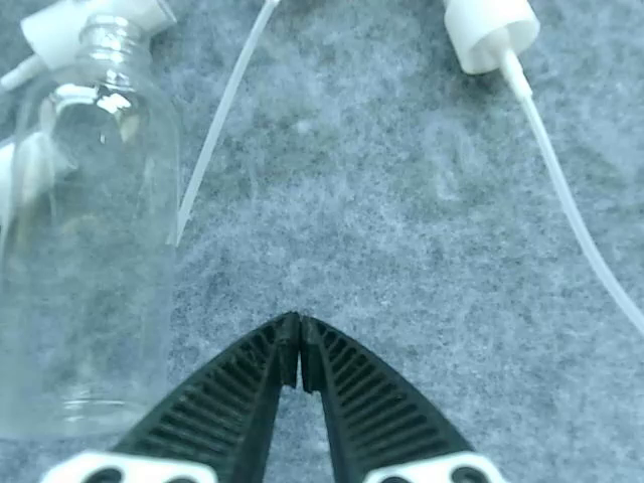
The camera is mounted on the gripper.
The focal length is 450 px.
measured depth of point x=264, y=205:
0.14 m
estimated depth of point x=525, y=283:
0.13 m
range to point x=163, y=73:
0.15 m
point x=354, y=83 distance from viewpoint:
0.14 m
